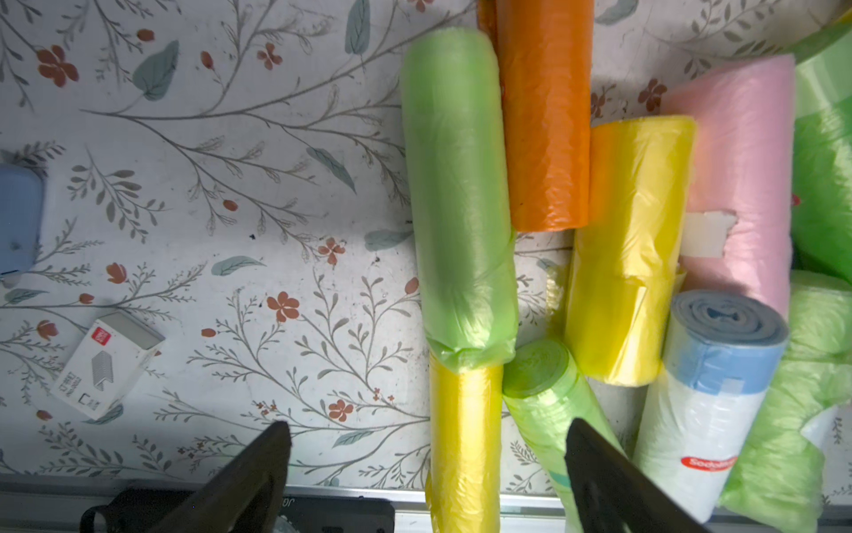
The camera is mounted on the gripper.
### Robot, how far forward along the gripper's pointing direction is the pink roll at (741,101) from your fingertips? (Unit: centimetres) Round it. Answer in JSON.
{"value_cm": 9}

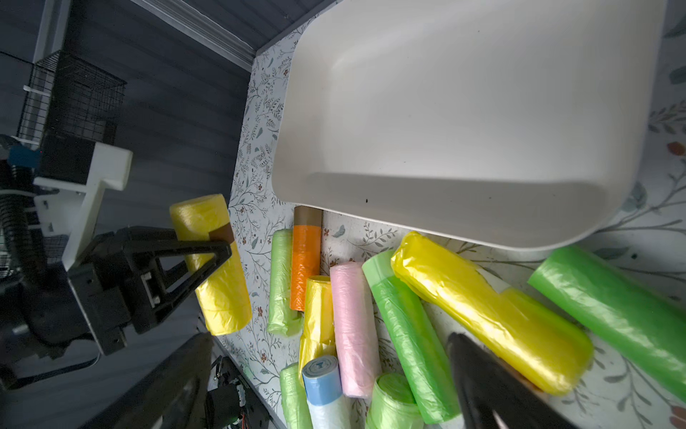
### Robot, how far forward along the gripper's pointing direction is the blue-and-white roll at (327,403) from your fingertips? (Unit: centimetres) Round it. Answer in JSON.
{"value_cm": 9}

